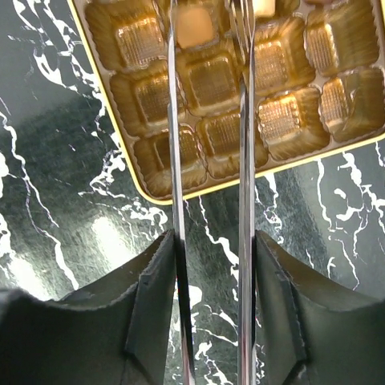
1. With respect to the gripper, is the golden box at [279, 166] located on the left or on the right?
Right
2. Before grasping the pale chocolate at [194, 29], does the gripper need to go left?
Yes
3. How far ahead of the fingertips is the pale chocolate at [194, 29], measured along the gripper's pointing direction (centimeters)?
15.0 cm
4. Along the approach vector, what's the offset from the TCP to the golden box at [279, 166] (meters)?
0.069 m
